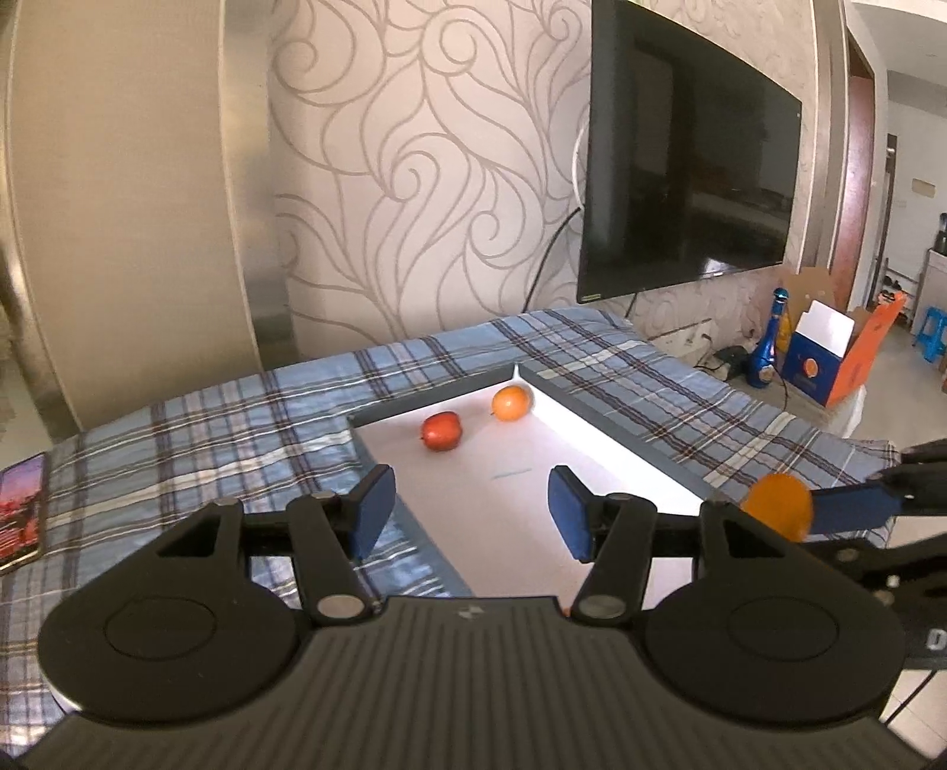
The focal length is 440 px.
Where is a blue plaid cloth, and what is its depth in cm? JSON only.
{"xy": [267, 439], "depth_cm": 37.7}
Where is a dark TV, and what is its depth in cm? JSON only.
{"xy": [692, 134], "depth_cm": 68.2}
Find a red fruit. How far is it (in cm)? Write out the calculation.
Position in the image: (442, 431)
Endpoints: (421, 431), (461, 431)
Apparent size = 461 - 421 = 40 px
Actual size ≈ 3.3 cm
Depth = focal length × actual size / apparent size = 440 × 3.3 / 40 = 36.3 cm
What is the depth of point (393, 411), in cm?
36.9
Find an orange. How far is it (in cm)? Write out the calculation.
Position in the image: (511, 402)
Endpoints: (491, 403), (531, 403)
Apparent size = 531 - 491 = 40 px
Actual size ≈ 3.6 cm
Depth = focal length × actual size / apparent size = 440 × 3.6 / 40 = 39.6 cm
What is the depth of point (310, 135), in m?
0.476
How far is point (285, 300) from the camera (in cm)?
50.0
